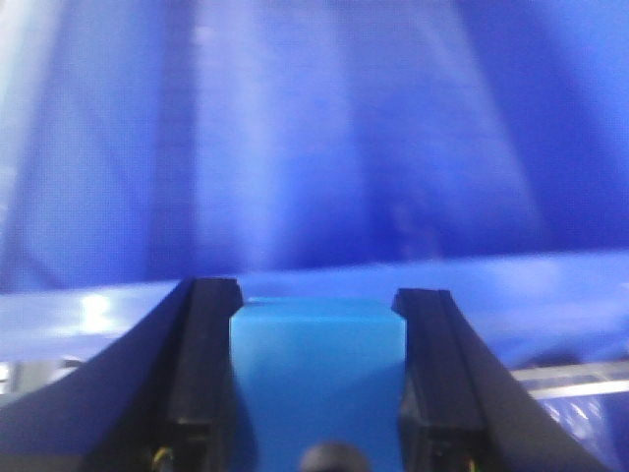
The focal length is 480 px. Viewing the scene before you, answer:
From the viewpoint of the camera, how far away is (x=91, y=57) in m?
0.297

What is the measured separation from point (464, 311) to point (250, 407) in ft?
0.338

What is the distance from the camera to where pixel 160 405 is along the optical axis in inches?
3.16

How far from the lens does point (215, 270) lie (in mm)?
348

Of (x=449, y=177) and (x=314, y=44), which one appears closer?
(x=449, y=177)

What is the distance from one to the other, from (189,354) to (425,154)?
1.180 ft

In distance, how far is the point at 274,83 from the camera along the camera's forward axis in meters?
0.453

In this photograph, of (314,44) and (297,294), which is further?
(314,44)

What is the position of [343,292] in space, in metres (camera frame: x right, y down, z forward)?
(0.014, 0.028, 0.173)

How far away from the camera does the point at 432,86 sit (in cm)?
46.6

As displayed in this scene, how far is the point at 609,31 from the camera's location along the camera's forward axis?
0.313m

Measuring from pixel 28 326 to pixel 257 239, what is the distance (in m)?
0.214

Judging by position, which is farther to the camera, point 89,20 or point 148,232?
point 148,232

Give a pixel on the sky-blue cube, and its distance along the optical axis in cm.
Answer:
[316, 384], 9.2 cm

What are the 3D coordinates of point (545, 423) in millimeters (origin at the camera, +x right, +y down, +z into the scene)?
(35, 31, 72)

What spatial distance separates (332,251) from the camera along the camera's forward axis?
0.363 metres

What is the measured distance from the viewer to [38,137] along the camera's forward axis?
221 mm

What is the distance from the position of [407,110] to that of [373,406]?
1.268ft
